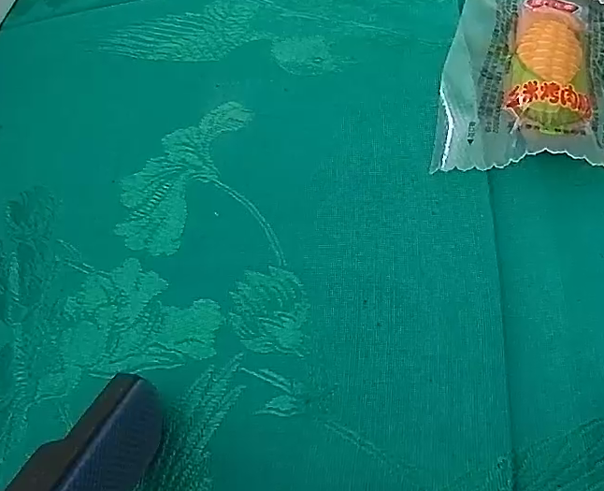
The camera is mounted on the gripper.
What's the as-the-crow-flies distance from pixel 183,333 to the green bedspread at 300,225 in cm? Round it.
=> 4 centimeters
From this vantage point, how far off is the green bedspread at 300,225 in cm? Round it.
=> 14 centimeters
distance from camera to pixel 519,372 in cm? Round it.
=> 11 centimeters
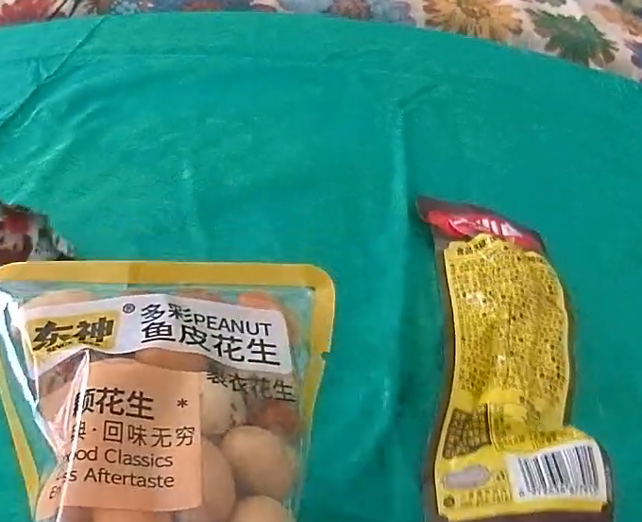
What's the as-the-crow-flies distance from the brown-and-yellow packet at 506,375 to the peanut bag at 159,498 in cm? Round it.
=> 14 centimeters
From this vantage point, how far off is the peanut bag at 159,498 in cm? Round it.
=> 9 centimeters
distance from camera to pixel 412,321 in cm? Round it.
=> 22 centimeters
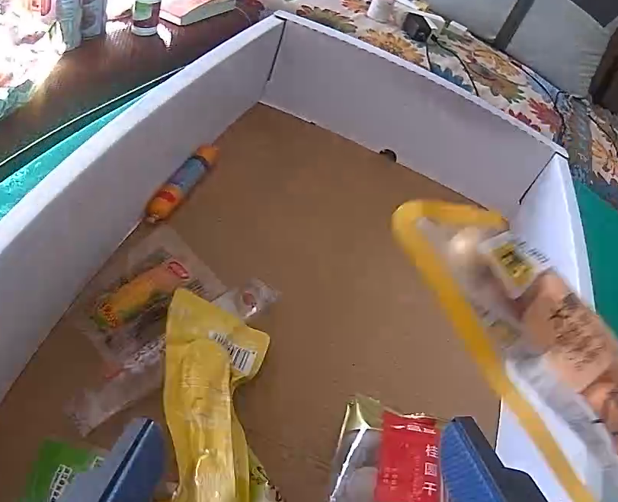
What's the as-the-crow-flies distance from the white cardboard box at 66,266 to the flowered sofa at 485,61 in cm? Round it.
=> 110 centimeters
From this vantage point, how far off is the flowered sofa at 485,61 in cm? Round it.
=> 104 centimeters
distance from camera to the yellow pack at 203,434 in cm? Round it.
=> 19 centimeters
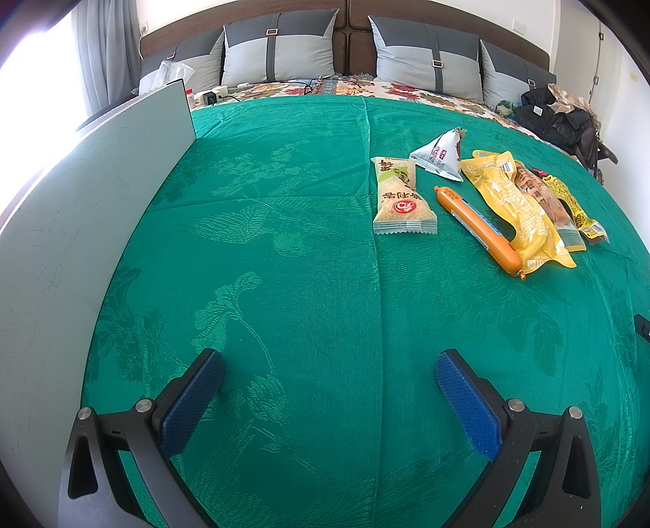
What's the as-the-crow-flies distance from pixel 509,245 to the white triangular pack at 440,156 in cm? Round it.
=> 11 centimeters
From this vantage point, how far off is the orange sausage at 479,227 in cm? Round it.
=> 15 centimeters
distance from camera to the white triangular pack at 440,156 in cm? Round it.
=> 20 centimeters
